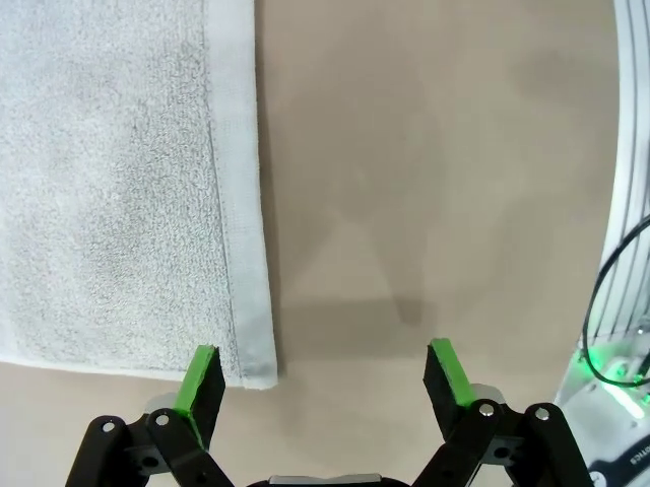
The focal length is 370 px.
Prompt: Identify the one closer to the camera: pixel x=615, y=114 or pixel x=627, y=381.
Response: Pixel x=615, y=114.

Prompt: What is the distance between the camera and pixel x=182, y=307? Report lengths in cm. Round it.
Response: 15 centimetres.

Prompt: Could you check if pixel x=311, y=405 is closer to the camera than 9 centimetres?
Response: No.

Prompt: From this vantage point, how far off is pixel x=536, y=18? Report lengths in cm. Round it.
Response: 11 centimetres.

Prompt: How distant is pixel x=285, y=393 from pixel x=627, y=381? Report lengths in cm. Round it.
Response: 41 centimetres.

